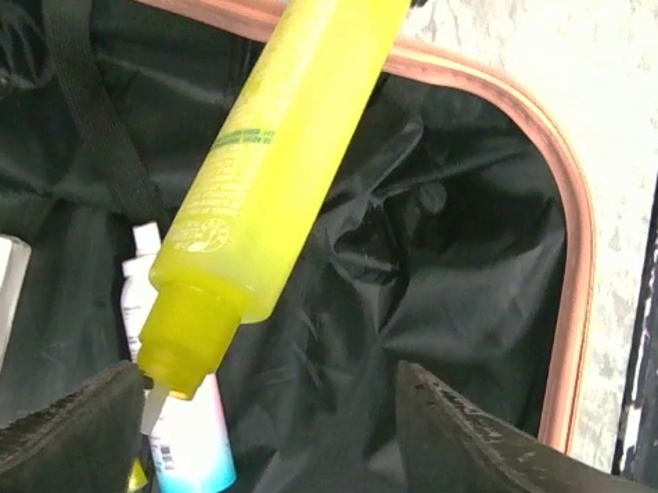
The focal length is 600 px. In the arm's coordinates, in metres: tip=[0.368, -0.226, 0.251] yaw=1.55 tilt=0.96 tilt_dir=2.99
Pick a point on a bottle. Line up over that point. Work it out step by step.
Bottle: at (233, 244)
Going straight down, the gripper lands at: (216, 353)
Error right in the picture: about -0.008 m, ignoring height (the point only appears right of the landing spot because of the viewpoint)
Error up in the picture: about 0.035 m
Picture right, in the arm's axes = (cos(yaw), sin(yaw)) = (cos(1.55), sin(1.55)) = (0.021, 1.000)
Picture up, in the arm's axes = (-sin(yaw), cos(yaw)) = (-1.000, 0.021)
Move = error right * picture right + error up * picture up = -0.008 * (0.021, 1.000) + 0.035 * (-1.000, 0.021) = (-0.035, -0.007) m
Goal = tip + move = (0.368, -0.226) + (-0.035, -0.007) = (0.333, -0.233) m
Length of the move = sqrt((-0.035)^2 + (-0.007)^2) = 0.036 m
Lined up already (within 0.02 m)? 0.036 >= 0.02, so no
